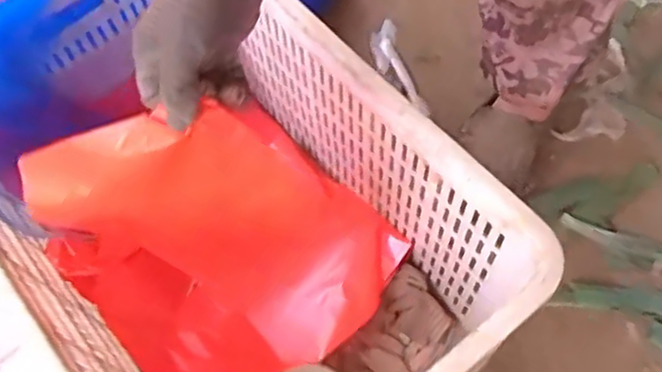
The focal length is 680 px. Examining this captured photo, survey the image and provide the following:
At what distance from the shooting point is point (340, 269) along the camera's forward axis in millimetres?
740

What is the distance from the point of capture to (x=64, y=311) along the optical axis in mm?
597

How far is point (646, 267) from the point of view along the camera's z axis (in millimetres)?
833

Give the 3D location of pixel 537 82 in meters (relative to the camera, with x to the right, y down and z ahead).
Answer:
(0.229, -0.115, 0.776)

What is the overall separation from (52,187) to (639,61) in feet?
2.647

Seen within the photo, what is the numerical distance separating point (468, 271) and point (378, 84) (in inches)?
8.33

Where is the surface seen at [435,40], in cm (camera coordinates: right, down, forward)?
(14.8, -20.8, 98.7)

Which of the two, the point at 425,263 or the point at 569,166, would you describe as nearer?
the point at 425,263

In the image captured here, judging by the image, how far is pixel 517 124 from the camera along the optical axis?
85.6cm

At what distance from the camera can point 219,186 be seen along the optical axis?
0.532 meters

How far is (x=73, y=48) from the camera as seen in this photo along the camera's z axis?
712 mm

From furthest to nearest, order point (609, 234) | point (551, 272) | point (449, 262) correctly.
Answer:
point (609, 234) → point (449, 262) → point (551, 272)

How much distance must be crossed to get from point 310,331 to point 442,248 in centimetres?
16.8

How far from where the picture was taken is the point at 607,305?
816 mm

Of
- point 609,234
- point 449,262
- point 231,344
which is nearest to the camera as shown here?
point 449,262

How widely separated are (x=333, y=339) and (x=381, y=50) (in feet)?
1.476

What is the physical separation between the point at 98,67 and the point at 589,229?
0.616 m

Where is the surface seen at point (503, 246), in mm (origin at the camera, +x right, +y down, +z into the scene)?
(141, 50, 566)

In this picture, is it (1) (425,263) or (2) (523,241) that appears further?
(1) (425,263)

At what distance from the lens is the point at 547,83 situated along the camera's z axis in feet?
2.534

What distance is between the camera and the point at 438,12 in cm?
100.4

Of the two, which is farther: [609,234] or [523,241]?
[609,234]

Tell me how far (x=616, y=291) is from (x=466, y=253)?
0.286 metres
